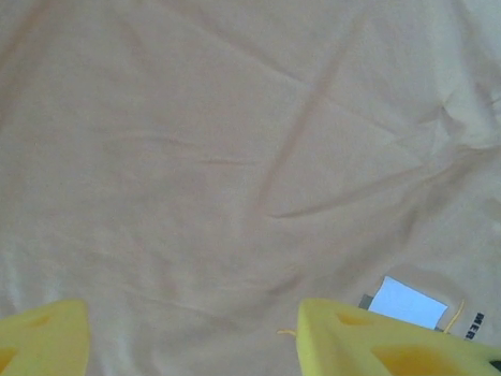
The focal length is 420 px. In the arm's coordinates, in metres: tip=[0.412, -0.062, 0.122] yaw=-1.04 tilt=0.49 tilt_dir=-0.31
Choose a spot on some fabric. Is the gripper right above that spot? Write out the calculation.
Fabric: pixel (189, 117)
Going straight down, the gripper lands at: (105, 213)
Error right in the picture ≈ 0.038 m
Error up in the picture ≈ 0.041 m
Picture right, in the arm's axes = (cos(yaw), sin(yaw)) = (cos(-1.04), sin(-1.04)) = (0.506, -0.862)
Picture up, in the arm's axes = (-sin(yaw), cos(yaw)) = (0.862, 0.506)
Move = error right × picture right + error up × picture up = 0.038 × (0.506, -0.862) + 0.041 × (0.862, 0.506) = (0.055, -0.012) m
New position = tip + move = (0.412, -0.062) + (0.055, -0.012) = (0.467, -0.074) m
Distance to move = √(0.055² + (-0.012)²) = 0.056 m
Lined up (within 0.02 m)? 0.056 ≥ 0.02, so no
